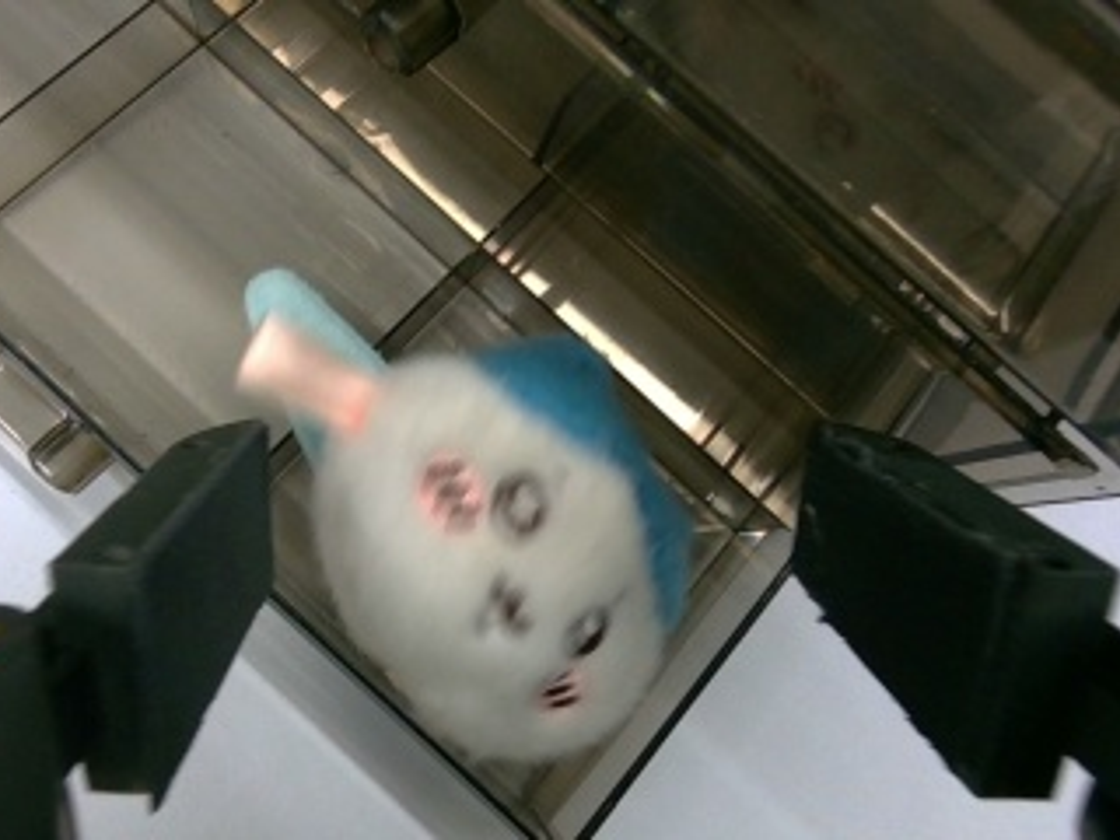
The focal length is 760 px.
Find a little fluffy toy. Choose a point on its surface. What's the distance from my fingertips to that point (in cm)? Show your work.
Where the fingertips would meet: pixel (527, 463), depth ~ 11.2 cm
Little fluffy toy: pixel (498, 540), depth ~ 10.0 cm
Ahead = object depth - fingertip depth = 10.0 - 11.2 = -1.2 cm
Right of the fingertips ~ -0.5 cm
Down from the fingertips ~ 1.0 cm
Distance = sqrt(ahead**2 + right**2 + down**2) = sqrt((-1.2)**2 + (-0.5)**2 + 1.0**2) = 1.6 cm
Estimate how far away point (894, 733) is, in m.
0.148
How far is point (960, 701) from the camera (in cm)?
6.7
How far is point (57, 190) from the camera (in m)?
0.143
